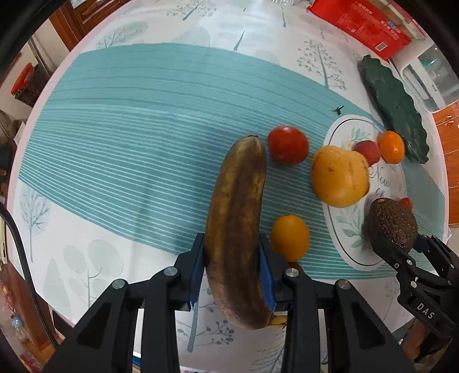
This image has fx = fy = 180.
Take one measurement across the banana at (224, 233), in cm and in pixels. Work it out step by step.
Physical size ≈ 3.2 cm
Edge pixels: (205, 234), (259, 232)
Apparent size = sqrt((259 - 205)^2 + (234 - 232)^2) = 54 px
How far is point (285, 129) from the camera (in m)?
0.128
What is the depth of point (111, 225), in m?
0.128
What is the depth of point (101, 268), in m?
0.121
